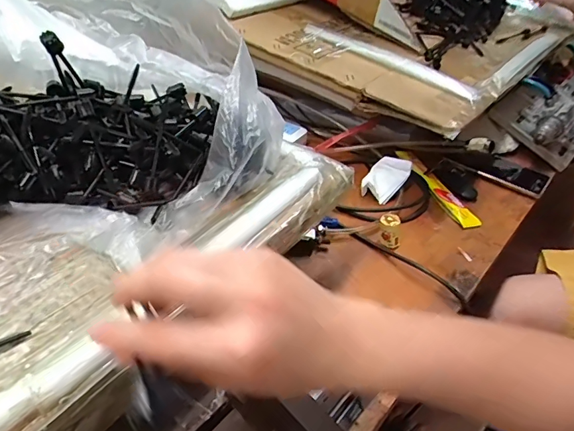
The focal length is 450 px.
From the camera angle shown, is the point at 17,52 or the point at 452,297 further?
the point at 452,297

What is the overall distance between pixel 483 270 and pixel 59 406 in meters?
0.50

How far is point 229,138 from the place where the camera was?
1.179ft

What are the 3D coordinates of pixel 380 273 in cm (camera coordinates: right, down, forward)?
(11.4, 7.1, 55.0)

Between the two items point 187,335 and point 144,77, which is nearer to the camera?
point 187,335

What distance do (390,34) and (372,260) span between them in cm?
47.6

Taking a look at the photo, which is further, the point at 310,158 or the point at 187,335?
the point at 310,158

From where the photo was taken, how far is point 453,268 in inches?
22.60

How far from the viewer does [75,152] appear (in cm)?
42.1

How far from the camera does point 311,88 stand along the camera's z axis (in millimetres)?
778

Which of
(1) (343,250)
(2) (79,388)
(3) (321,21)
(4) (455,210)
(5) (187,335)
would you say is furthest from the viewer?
(3) (321,21)

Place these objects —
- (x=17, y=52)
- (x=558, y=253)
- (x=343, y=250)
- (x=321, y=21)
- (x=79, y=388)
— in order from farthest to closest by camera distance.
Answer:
(x=321, y=21) > (x=558, y=253) > (x=343, y=250) > (x=17, y=52) > (x=79, y=388)

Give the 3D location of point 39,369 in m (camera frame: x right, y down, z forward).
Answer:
(-0.140, 0.087, 0.254)

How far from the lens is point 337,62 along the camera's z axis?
753mm

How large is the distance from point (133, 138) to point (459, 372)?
0.32m

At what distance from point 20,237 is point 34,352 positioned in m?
0.11

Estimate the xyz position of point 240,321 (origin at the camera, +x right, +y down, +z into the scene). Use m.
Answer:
(-0.020, 0.047, 0.198)

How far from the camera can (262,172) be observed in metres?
0.43

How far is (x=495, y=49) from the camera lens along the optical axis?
0.87 metres

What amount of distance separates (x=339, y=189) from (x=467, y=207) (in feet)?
0.98

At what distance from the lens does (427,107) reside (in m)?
0.65

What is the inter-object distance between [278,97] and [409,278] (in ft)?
1.45

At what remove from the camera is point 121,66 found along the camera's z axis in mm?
471
